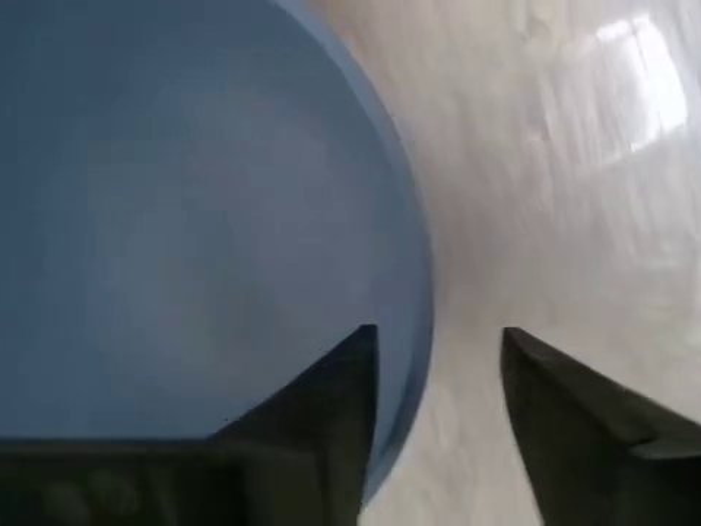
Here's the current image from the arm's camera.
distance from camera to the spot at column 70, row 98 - 0.153 m.
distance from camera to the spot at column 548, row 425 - 0.074 m.
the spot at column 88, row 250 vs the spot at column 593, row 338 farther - The spot at column 88, row 250.
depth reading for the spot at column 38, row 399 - 0.152 m.
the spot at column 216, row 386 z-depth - 0.169 m.
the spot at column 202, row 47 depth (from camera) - 0.144 m.
